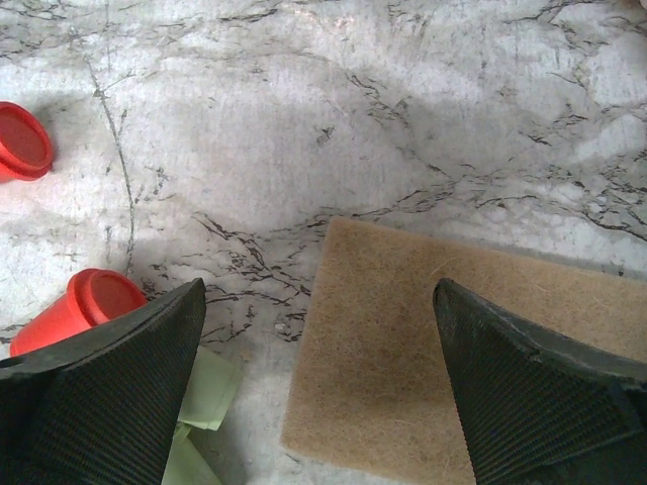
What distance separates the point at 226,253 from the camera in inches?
7.15

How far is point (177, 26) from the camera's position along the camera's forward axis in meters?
0.208

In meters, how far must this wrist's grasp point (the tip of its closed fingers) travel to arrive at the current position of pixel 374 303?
0.032

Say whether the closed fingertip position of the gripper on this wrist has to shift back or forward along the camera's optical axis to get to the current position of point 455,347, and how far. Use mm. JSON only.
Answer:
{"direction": "back", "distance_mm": 22}

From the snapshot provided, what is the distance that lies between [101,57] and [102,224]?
3.58 inches

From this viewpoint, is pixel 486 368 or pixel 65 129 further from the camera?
pixel 65 129

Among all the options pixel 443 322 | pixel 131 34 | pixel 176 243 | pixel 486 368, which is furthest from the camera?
pixel 131 34

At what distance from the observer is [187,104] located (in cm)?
19.8

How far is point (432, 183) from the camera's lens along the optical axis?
0.189 m

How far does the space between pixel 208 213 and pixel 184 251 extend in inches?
0.81

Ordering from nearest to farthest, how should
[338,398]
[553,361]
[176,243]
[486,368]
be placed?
[553,361] → [486,368] → [338,398] → [176,243]

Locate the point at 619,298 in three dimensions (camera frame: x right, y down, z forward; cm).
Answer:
(12.5, 2.3, 16.7)

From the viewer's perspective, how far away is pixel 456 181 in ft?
0.621

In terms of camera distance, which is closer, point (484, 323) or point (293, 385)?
point (484, 323)

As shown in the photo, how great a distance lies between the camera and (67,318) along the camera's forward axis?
14.4 cm

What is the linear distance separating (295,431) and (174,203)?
0.378 ft

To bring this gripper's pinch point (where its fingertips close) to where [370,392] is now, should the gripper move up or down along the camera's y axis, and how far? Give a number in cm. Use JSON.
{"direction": "down", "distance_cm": 4.2}

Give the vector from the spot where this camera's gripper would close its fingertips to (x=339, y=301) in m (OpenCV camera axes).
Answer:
(0.011, 0.006, 0.018)

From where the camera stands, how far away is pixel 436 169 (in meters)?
0.191

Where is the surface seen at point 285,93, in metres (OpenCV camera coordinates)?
(-0.020, -0.076, 0.199)

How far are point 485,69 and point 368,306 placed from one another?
138mm

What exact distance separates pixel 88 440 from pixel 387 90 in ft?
0.611

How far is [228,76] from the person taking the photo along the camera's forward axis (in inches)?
7.92

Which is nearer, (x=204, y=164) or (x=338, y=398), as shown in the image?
(x=338, y=398)

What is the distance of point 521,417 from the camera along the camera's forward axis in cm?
8.6

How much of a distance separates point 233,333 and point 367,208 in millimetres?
83

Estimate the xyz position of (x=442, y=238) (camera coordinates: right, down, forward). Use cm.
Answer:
(5.4, -0.3, 18.3)
